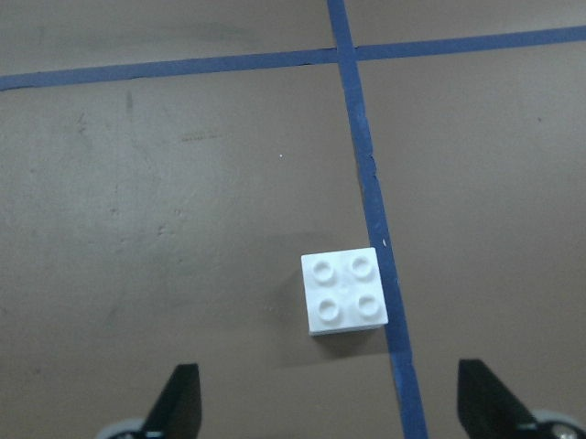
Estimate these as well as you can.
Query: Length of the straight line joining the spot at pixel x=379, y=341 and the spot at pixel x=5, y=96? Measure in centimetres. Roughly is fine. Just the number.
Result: 23
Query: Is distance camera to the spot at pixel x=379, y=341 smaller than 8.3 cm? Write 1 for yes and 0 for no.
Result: 0
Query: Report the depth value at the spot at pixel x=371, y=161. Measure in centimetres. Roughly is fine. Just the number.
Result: 22
